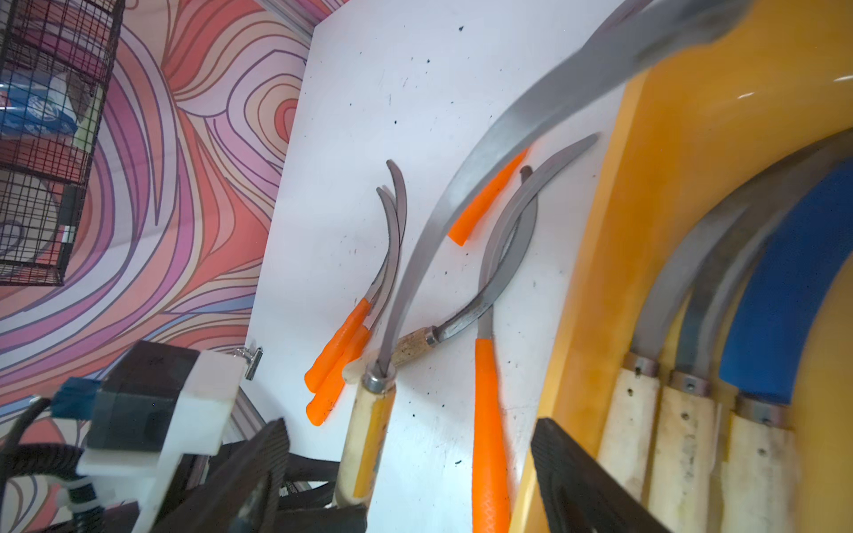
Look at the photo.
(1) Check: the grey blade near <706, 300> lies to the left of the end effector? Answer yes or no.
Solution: No
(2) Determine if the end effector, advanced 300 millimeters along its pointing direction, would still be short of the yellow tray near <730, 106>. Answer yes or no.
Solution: No
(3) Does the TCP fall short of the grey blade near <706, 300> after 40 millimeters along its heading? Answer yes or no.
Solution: Yes
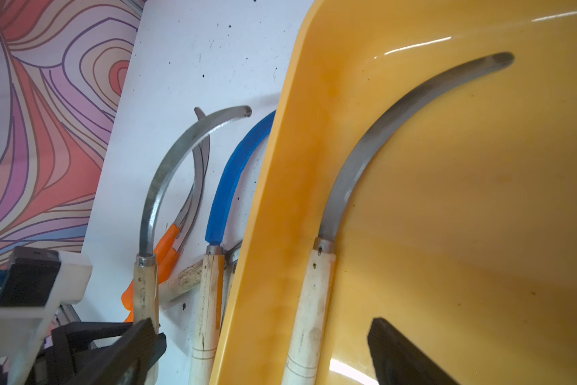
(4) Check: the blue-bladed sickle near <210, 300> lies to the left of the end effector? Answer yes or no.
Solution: Yes
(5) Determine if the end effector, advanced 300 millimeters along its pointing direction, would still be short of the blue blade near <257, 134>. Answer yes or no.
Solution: No
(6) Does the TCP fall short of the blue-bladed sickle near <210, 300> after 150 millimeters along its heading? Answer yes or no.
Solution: No
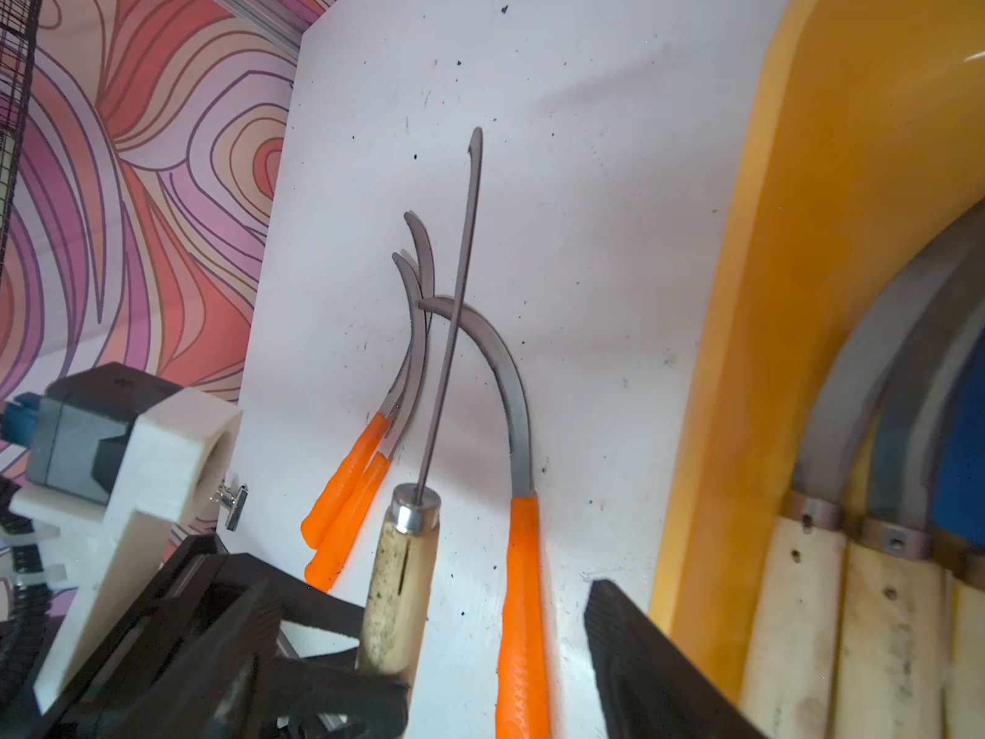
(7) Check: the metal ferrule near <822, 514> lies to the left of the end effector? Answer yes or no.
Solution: No
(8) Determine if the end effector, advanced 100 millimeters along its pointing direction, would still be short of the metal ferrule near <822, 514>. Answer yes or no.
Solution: No
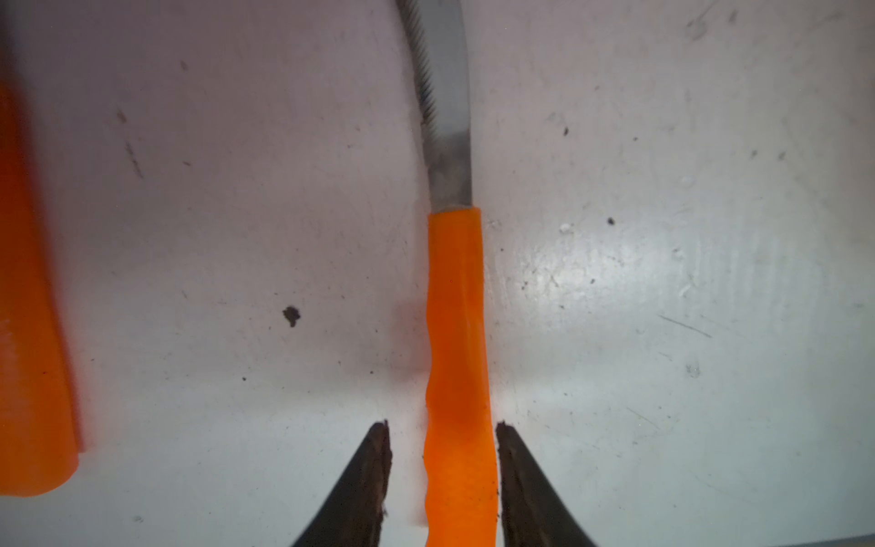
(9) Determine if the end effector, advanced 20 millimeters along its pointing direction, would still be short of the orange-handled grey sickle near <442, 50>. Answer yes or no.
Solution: Yes
